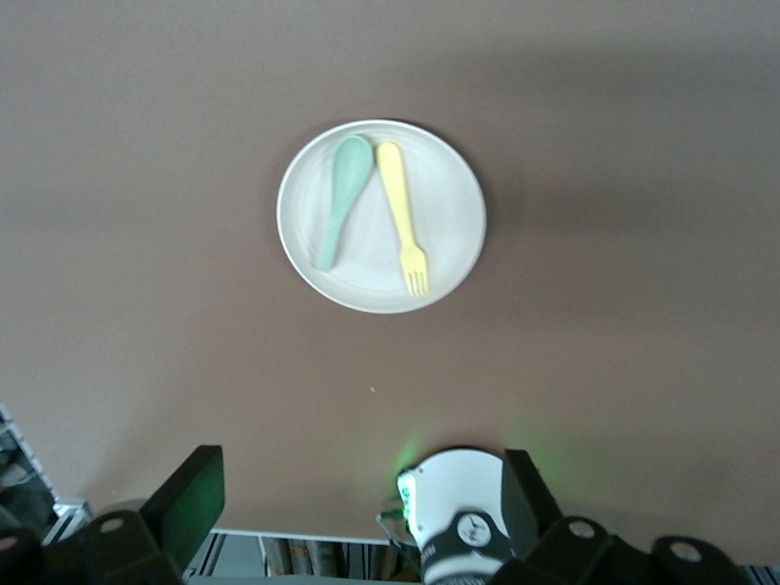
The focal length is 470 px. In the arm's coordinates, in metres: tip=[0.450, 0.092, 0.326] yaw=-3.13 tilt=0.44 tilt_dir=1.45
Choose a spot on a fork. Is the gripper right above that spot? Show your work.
Fork: at (388, 152)
Spot straight below the gripper: (402, 189)
Gap right in the image: about -0.013 m
Gap up in the image: about 0.034 m
Image right, in the arm's axes = (cos(yaw), sin(yaw)) = (cos(-3.13), sin(-3.13)) = (-1.000, -0.012)
Image up, in the arm's axes = (-sin(yaw), cos(yaw)) = (0.012, -1.000)
Move = gap right * image right + gap up * image up = -0.013 * (-1.000, -0.012) + 0.034 * (0.012, -1.000) = (0.013, -0.034) m
Target = tip + move = (0.450, 0.092) + (0.013, -0.034) = (0.463, 0.058) m
Distance to move = sqrt(0.013^2 + (-0.034)^2) = 0.036 m
Lined up (within 0.02 m)? 0.036 >= 0.02, so no
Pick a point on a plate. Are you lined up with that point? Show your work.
Plate: at (363, 280)
Spot straight below the gripper: (402, 189)
Gap right in the image: about -0.043 m
Gap up in the image: about -0.105 m
Image right, in the arm's axes = (cos(yaw), sin(yaw)) = (cos(-3.13), sin(-3.13)) = (-1.000, -0.012)
Image up, in the arm's axes = (-sin(yaw), cos(yaw)) = (0.012, -1.000)
Move = gap right * image right + gap up * image up = -0.043 * (-1.000, -0.012) + (-0.105) * (0.012, -1.000) = (0.042, 0.106) m
Target = tip + move = (0.450, 0.092) + (0.042, 0.106) = (0.492, 0.198) m
Distance to move = sqrt(0.042^2 + 0.106^2) = 0.114 m
Lined up (within 0.02 m)? 0.114 >= 0.02, so no
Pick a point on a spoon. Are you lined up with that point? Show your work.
Spoon: at (354, 161)
Spot straight below the gripper: (402, 189)
Gap right in the image: about -0.044 m
Gap up in the image: about 0.029 m
Image right, in the arm's axes = (cos(yaw), sin(yaw)) = (cos(-3.13), sin(-3.13)) = (-1.000, -0.012)
Image up, in the arm's axes = (-sin(yaw), cos(yaw)) = (0.012, -1.000)
Move = gap right * image right + gap up * image up = -0.044 * (-1.000, -0.012) + 0.029 * (0.012, -1.000) = (0.044, -0.028) m
Target = tip + move = (0.450, 0.092) + (0.044, -0.028) = (0.494, 0.064) m
Distance to move = sqrt(0.044^2 + (-0.028)^2) = 0.052 m
Lined up (within 0.02 m)? 0.052 >= 0.02, so no
